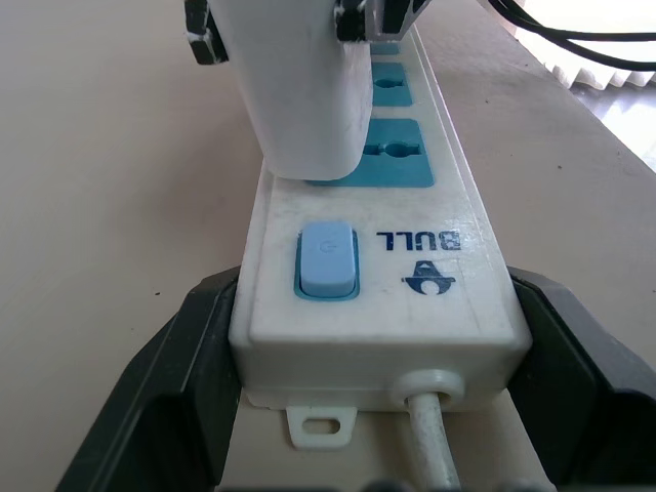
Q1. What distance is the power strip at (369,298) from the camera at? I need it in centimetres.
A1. It's roughly 8.1cm from the lens.

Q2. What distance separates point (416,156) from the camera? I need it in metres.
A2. Roughly 0.113m from the viewpoint.

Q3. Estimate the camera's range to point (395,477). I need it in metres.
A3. Point (395,477) sits about 0.087m away.

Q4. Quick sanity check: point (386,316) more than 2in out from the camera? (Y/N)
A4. Y

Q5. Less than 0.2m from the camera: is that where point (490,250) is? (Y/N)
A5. Y

